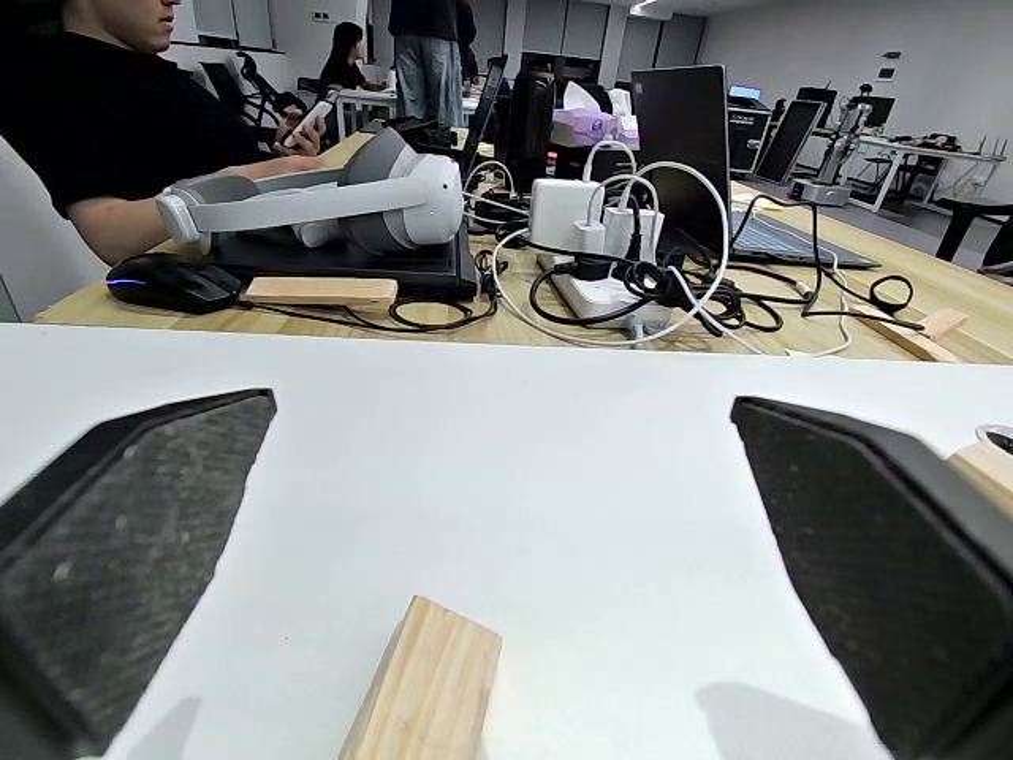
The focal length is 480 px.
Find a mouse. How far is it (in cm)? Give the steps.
Position in the image: (160, 281)
Edges: (109, 271), (239, 293)
Span in the image = sqrt((239 - 109)^2 + (293 - 271)^2) = 132 px
Physical span: about 11.0 cm
Depth = focal length * physical span / span in the image = 480 * 11.0 / 132 = 40.0 cm
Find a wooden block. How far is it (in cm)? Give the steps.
Position in the image: (428, 700)
Edges: (376, 676), (483, 723)
Span in the image = sqrt((483 - 376)^2 + (723 - 676)^2) = 117 px
Physical span: about 3.7 cm
Depth = focal length * physical span / span in the image = 480 * 3.7 / 117 = 15.2 cm
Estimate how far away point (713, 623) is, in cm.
19.9
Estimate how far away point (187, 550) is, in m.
0.071
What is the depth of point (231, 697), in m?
0.164
